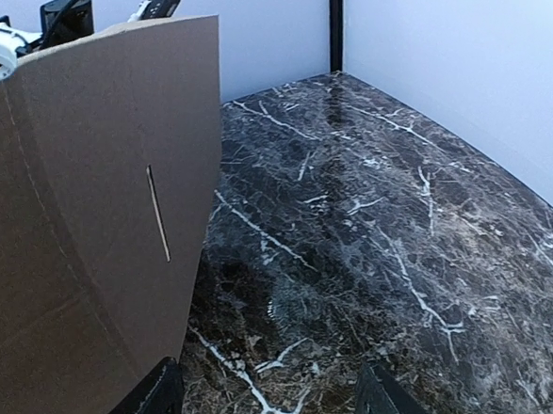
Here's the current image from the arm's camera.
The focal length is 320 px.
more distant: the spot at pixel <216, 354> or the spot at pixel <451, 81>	the spot at pixel <451, 81>
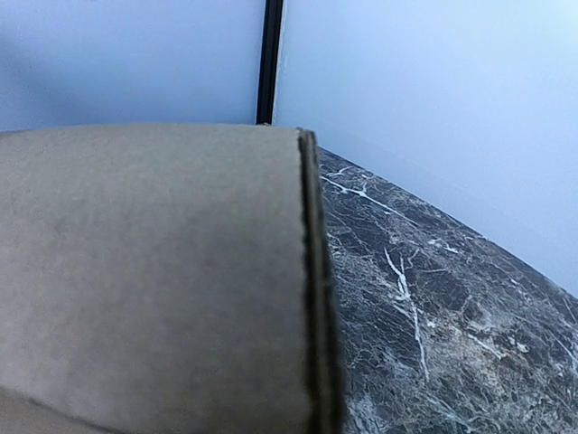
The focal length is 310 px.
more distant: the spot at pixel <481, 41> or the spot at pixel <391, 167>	the spot at pixel <391, 167>
